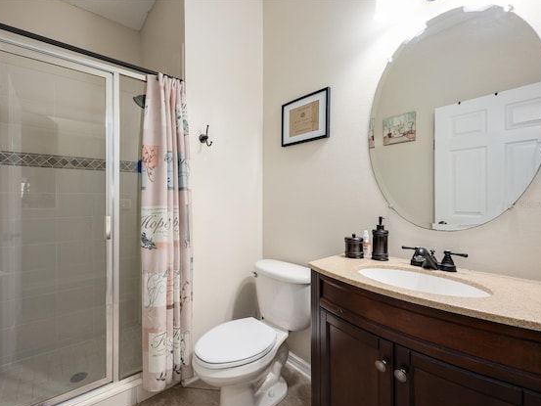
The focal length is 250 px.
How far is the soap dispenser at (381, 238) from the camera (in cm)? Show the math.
Edges: (379, 216), (379, 260)
Physical span ≈ 21.5 cm
Span in pixels = 260 - 216 = 44 px
Depth = focal length * physical span / span in pixels = 250 * 21.5 / 44 = 122.2 cm
